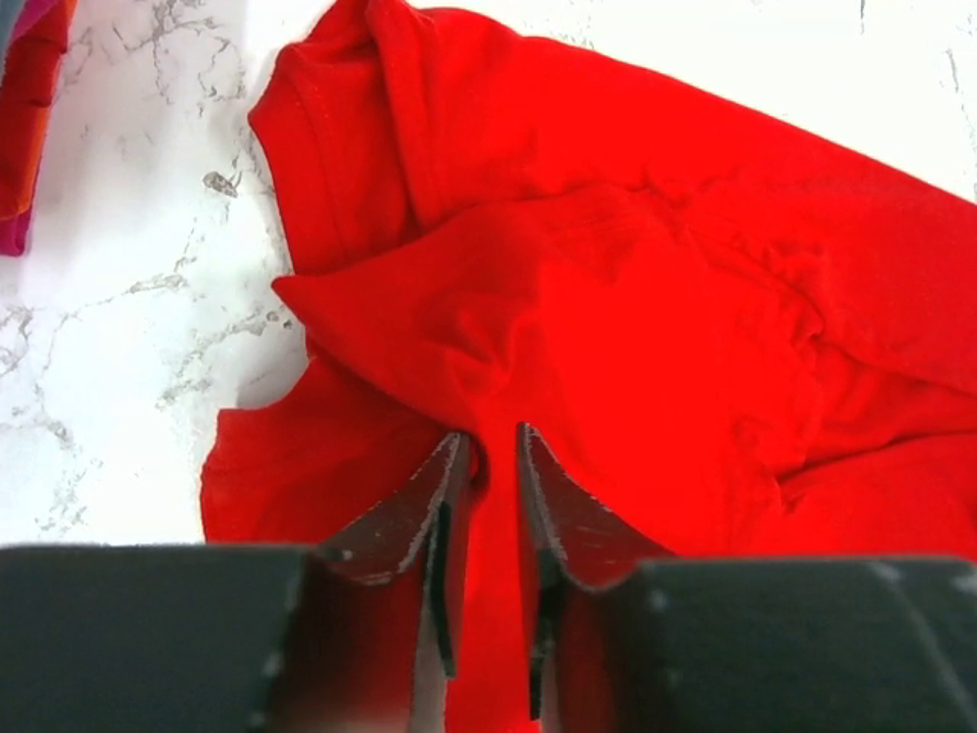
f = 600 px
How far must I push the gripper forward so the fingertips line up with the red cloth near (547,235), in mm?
88 mm
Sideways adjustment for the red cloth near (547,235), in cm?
1.9 cm to the right
